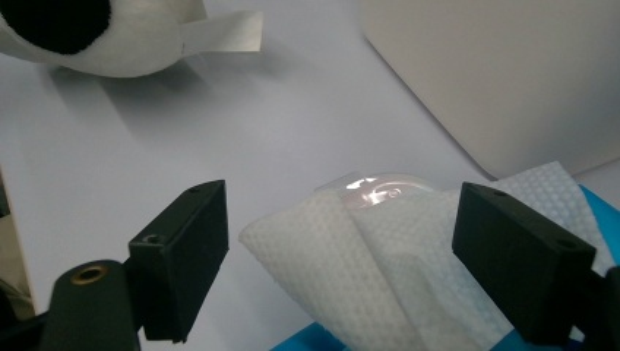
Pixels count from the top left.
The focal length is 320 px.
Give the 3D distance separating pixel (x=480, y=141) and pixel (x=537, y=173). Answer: ~0.074 m.
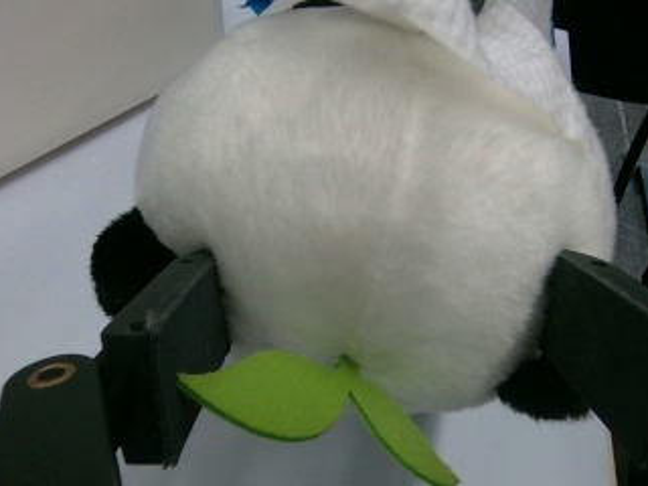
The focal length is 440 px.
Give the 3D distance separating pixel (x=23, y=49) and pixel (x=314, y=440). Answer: ~0.237 m.
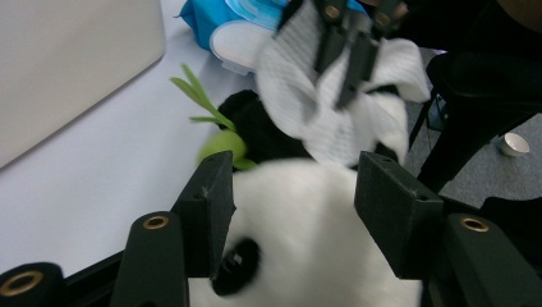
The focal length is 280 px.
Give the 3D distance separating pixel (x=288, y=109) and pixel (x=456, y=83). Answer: ~0.307 m.
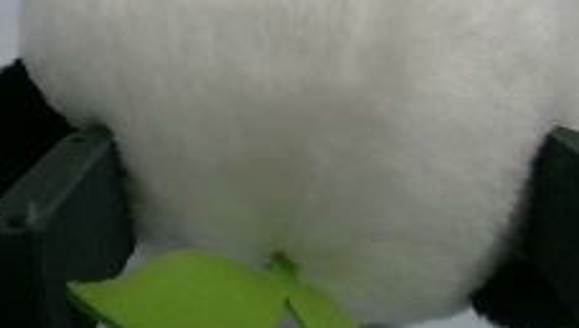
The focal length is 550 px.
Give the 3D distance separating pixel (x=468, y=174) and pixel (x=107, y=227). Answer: ~0.058 m.
